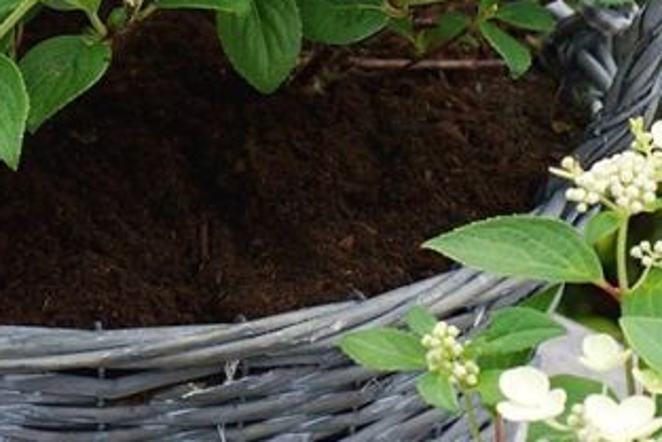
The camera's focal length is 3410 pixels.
Q: What is the true 3D distance from the gray wicker basket seen at <87, 409> to the green leaf seen at <523, 250>?
A: 0.03 m
B: 0.20 m
C: 0.10 m
D: 0.05 m
A: B: 0.20 m
Q: Guess how far the green leaf seen at <523, 250> is from the lens.
A: 1.19 m
B: 2.00 m
A: A: 1.19 m
